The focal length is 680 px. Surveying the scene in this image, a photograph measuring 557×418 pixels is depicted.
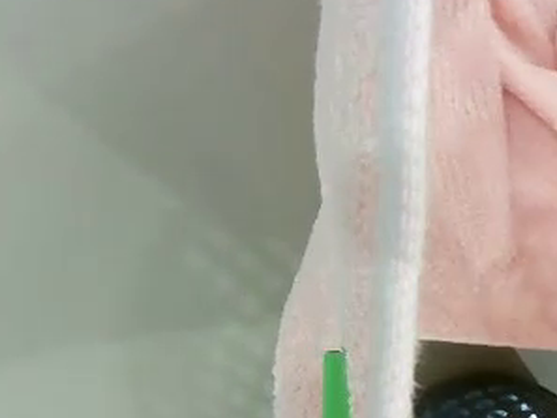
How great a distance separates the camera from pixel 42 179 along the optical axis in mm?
447

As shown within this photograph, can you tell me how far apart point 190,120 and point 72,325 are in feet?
0.552

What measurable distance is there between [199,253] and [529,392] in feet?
0.894

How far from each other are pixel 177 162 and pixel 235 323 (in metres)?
0.124

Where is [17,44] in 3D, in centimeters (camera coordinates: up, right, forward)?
(11.1, -17.7, 42.7)

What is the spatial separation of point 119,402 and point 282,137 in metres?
0.229

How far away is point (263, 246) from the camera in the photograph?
0.479m

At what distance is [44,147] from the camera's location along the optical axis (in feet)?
1.455

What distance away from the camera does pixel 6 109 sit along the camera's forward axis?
435mm

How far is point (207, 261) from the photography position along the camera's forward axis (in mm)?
475

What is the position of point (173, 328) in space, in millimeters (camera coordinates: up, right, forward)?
(-86, -76, 481)

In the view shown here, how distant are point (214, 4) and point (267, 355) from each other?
0.253 meters

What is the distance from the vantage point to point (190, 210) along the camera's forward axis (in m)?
0.467

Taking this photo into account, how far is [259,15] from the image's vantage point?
44.7cm

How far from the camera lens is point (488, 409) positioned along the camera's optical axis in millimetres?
462

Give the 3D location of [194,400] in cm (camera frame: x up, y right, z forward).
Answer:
(-14.3, -6.5, 49.4)

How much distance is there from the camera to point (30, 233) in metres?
0.453

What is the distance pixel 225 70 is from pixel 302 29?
60 millimetres
